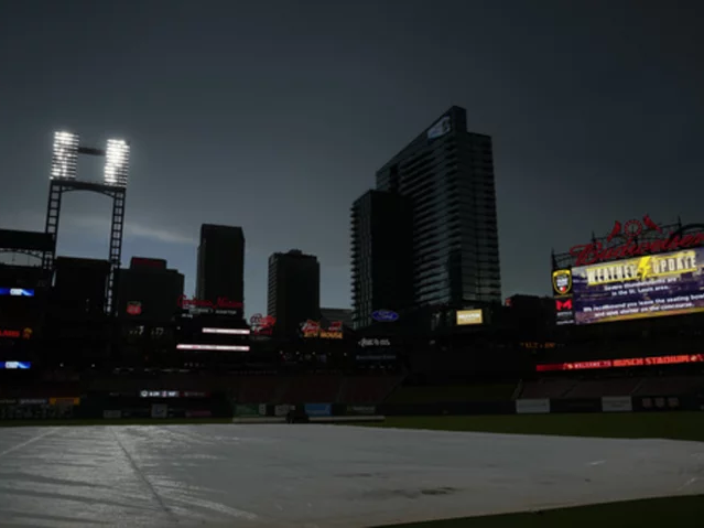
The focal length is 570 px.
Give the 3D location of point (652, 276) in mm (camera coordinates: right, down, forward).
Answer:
(32287, 1304, 60267)

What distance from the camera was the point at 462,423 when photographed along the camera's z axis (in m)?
39.5

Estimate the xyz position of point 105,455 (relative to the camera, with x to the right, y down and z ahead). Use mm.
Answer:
(-6214, 4834, 14578)

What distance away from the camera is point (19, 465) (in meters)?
11.9

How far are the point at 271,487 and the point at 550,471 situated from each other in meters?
5.38

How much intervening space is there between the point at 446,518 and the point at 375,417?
5369 cm

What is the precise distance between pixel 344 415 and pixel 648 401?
2996cm

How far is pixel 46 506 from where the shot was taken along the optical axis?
7339 millimetres

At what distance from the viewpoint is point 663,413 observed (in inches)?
1692

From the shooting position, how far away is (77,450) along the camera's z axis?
16.4 meters

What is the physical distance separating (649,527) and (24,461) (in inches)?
497

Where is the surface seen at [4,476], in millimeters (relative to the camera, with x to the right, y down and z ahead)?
(-6063, 3719, 10165)

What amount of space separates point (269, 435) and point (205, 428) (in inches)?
458

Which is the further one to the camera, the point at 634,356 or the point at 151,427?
the point at 634,356

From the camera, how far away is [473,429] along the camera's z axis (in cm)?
3145

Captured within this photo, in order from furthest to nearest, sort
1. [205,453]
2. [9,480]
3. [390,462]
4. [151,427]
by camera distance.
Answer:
[151,427], [205,453], [390,462], [9,480]

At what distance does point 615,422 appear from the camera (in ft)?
111

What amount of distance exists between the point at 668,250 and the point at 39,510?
6481cm

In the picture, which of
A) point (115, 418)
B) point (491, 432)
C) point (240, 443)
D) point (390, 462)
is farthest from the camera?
point (115, 418)

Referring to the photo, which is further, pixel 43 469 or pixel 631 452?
pixel 631 452

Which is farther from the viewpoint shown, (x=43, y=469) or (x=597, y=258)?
(x=597, y=258)

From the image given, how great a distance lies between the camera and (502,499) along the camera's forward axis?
7.84 m

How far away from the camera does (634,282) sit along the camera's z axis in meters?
61.7
